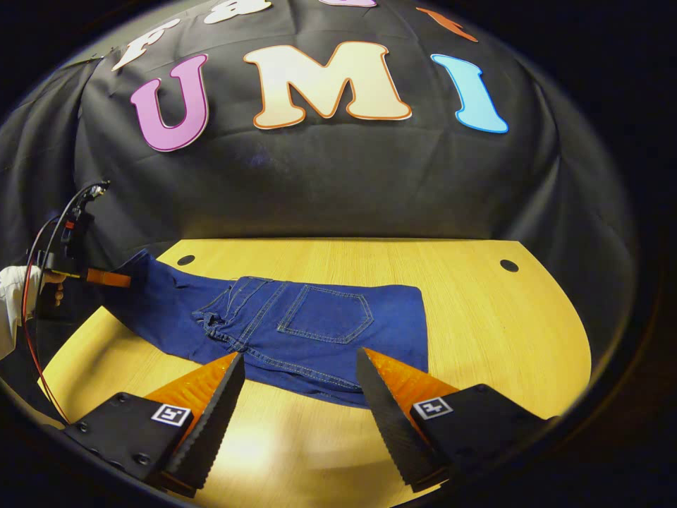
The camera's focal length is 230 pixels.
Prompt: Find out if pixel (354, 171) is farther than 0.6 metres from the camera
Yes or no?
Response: No

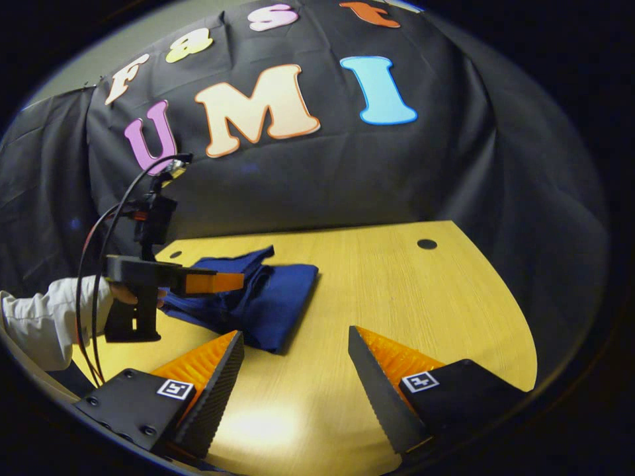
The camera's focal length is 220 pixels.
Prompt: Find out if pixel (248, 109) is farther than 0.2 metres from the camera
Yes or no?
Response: Yes

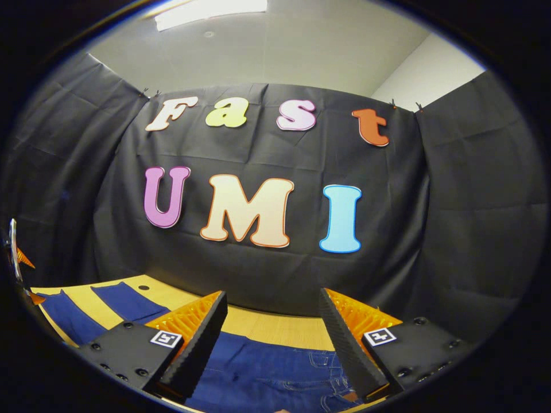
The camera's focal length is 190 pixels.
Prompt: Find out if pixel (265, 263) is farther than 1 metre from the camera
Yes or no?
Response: No

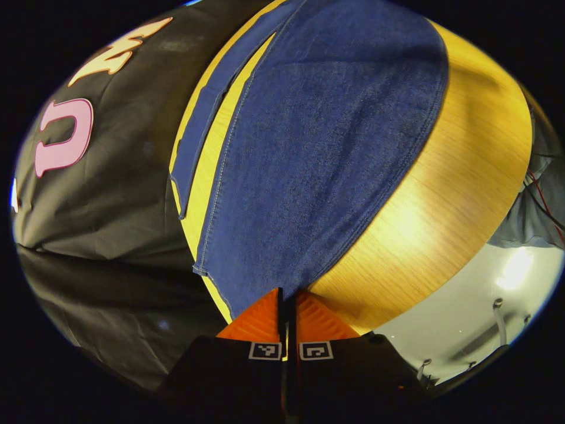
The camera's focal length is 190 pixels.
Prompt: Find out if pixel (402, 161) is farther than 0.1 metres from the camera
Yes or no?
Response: No

